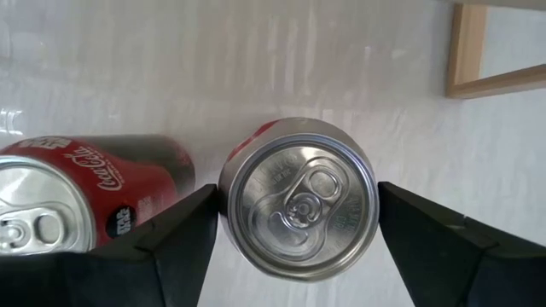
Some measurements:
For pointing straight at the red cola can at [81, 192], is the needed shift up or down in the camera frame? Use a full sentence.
Pointing the TCP at the red cola can at [81, 192] means moving it in the image up.
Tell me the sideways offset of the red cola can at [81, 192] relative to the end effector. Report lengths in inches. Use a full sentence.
The horizontal offset in the image from the tool tip to the red cola can at [81, 192] is 2.9 inches to the left.
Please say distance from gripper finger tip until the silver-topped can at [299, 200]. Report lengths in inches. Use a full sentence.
The Euclidean distance from the gripper fingertips to the silver-topped can at [299, 200] is 0.5 inches.
